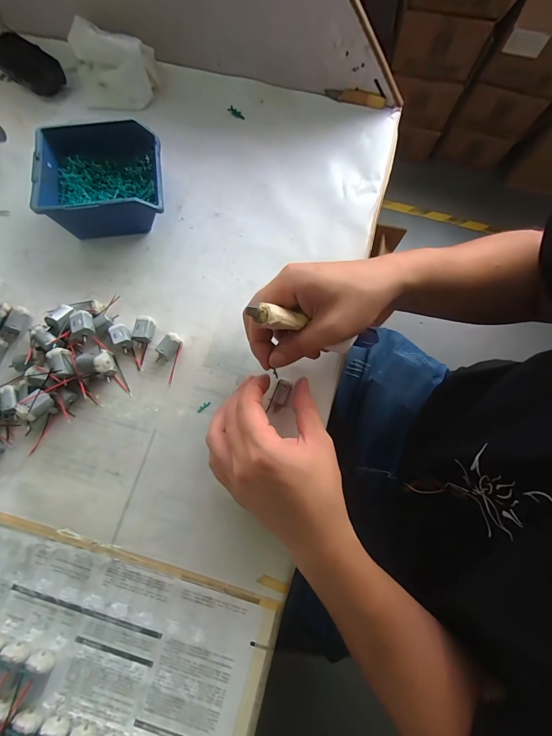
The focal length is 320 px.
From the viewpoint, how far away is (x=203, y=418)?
1.056ft

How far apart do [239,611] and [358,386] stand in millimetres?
320

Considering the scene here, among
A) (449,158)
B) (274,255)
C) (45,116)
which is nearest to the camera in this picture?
(274,255)

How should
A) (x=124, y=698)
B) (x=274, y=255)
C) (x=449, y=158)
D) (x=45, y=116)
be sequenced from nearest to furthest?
(x=124, y=698)
(x=274, y=255)
(x=45, y=116)
(x=449, y=158)

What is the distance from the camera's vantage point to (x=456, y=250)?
301mm

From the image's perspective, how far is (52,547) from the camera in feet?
0.946

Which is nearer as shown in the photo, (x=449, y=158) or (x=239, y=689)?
(x=239, y=689)

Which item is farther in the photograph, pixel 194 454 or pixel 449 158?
pixel 449 158

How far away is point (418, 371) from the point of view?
468mm

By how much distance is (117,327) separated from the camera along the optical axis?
332mm

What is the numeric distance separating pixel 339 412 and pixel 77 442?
0.331m

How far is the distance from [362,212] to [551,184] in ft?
5.178

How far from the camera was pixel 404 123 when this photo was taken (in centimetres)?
126.6

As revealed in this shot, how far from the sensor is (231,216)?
1.279 ft

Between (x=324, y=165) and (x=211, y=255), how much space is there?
0.188 m

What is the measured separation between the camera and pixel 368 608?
0.235m

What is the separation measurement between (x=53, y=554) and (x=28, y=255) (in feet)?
1.040

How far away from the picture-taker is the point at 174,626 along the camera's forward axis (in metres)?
0.272

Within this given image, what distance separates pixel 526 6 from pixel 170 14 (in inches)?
46.20

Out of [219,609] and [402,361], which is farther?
[402,361]

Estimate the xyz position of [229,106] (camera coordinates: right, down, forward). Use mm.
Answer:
(-62, -349, 429)

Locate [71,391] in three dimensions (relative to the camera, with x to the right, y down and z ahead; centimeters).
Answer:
(-20.2, 2.3, 31.9)

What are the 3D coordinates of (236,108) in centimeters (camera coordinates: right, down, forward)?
(-5.2, -34.7, 43.0)
